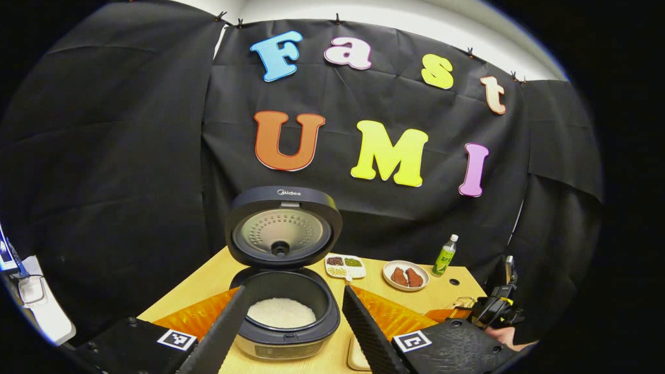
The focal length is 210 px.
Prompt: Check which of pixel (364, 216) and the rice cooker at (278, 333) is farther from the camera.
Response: pixel (364, 216)

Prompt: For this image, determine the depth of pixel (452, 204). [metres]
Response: about 0.858 metres

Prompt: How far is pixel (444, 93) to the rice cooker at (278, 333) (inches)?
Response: about 45.4 inches

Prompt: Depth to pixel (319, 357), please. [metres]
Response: about 0.291 metres

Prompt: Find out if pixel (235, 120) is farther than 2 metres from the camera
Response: no

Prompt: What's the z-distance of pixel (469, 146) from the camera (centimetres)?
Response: about 82.2 centimetres

